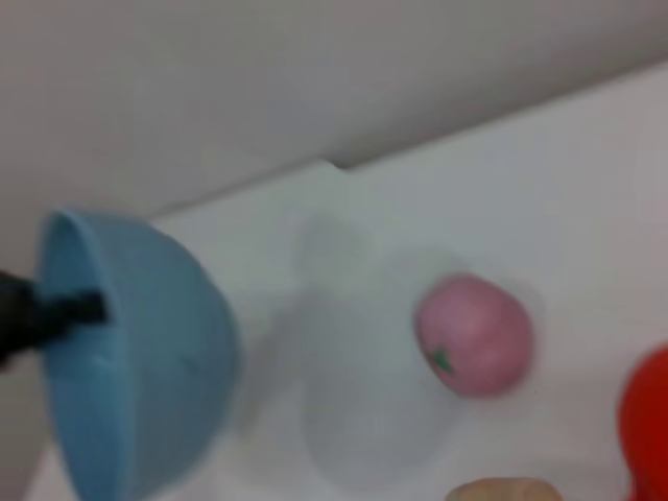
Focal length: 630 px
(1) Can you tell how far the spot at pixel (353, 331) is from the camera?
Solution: 44.5 centimetres
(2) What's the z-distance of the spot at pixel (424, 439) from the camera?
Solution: 35.6 centimetres
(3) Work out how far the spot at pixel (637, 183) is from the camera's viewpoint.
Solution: 33.1 centimetres
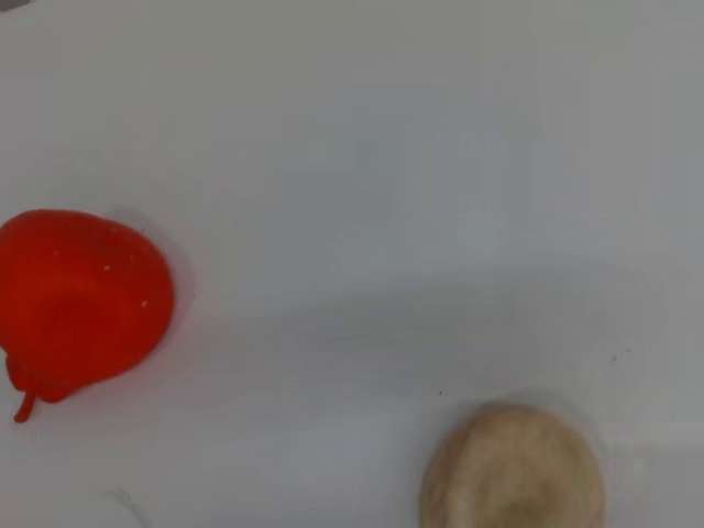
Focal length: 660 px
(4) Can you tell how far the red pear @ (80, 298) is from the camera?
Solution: 28.6 centimetres
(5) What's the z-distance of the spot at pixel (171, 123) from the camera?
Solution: 35.9 centimetres
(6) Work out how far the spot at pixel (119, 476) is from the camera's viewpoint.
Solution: 30.9 centimetres
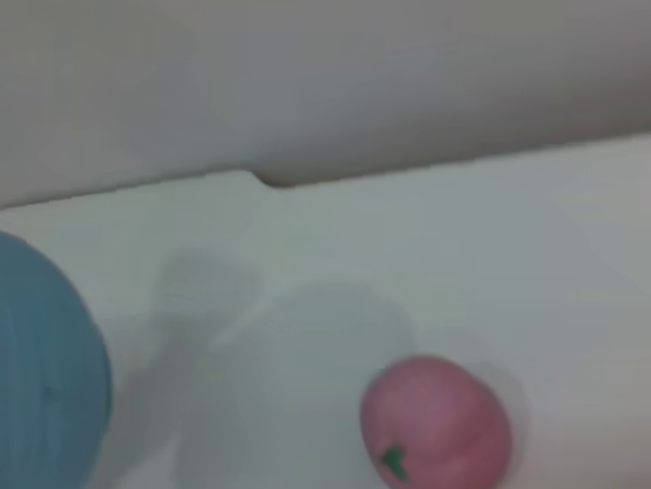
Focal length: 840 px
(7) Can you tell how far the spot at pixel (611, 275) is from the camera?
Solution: 36.8 centimetres
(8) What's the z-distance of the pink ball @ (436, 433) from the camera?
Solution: 32.1 centimetres
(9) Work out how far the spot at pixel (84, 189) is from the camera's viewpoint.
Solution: 69.6 centimetres
